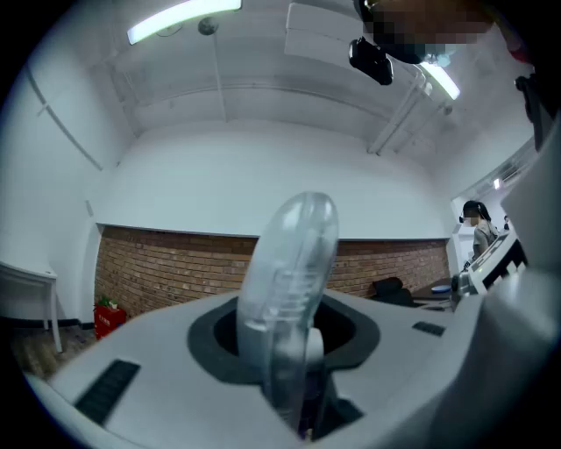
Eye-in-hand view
Tell which is farther away: point [235, 272] or point [373, 258].
A) point [235, 272] B) point [373, 258]
B)
Which has more distance from the camera: point [205, 125] or point [218, 210]?
A) point [205, 125] B) point [218, 210]
A)
Straight-line distance, point [218, 210] to point [243, 227]?
A) 137 millimeters B) 262 millimeters
B)
Between point [216, 281] and point [342, 179], what's closest to the camera?
A) point [342, 179] B) point [216, 281]
B)
Need depth of point [243, 227] from the camera.
A) 1020 millimeters B) 2009 millimeters C) 263 millimeters D) 518 millimeters
A)
